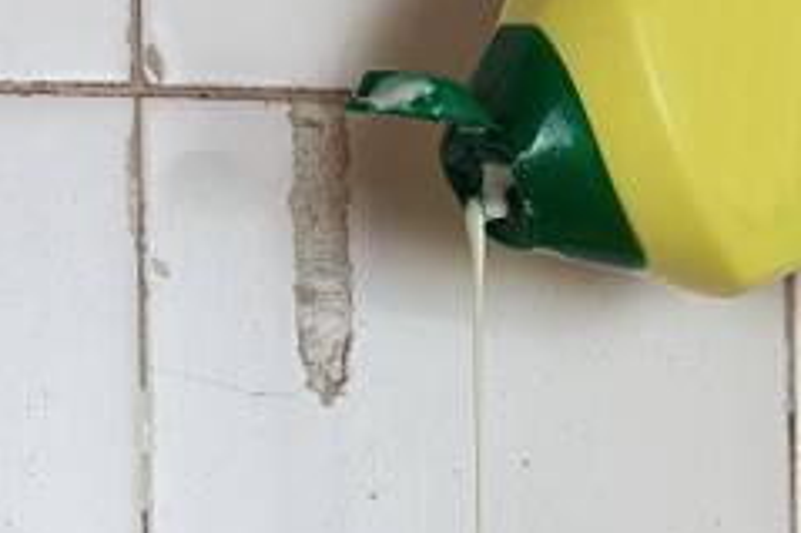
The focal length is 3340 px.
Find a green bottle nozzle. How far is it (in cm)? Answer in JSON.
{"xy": [517, 145], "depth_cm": 63.2}
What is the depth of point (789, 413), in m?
0.712
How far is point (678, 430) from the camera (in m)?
0.706
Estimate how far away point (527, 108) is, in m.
0.631
